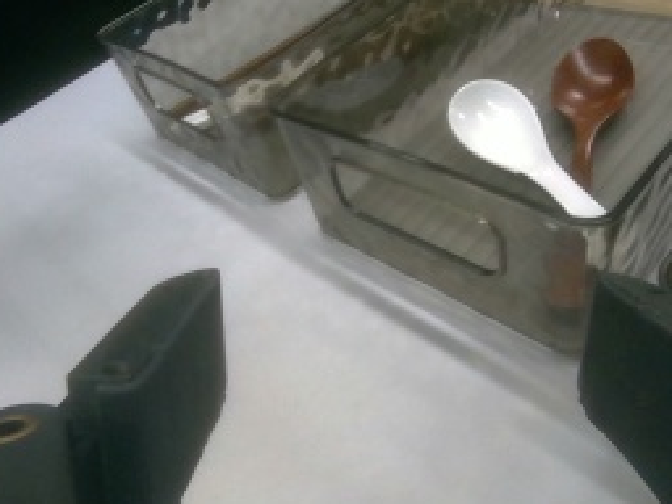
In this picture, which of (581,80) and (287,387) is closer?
(287,387)

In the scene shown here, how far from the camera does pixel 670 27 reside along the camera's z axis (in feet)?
1.13

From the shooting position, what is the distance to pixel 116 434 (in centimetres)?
6.5

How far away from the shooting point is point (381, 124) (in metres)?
0.34

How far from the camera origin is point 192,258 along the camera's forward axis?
0.31 meters

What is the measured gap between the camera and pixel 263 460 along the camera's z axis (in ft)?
0.72

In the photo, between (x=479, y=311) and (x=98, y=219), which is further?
(x=98, y=219)

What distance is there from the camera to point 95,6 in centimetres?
77.1

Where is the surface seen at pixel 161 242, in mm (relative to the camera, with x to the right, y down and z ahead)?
(-99, -5, 329)

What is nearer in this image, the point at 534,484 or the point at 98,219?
the point at 534,484

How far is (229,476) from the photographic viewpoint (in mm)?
220

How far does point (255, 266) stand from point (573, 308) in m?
0.16

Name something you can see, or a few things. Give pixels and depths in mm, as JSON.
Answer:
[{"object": "white spoon", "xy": [510, 132], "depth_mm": 288}]

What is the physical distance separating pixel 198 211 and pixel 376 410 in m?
0.18

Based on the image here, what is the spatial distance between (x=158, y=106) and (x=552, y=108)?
0.24 meters

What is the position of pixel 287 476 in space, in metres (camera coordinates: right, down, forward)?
(-0.018, 0.085, 0.214)

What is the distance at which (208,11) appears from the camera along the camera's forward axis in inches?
16.18

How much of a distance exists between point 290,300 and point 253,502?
0.312ft
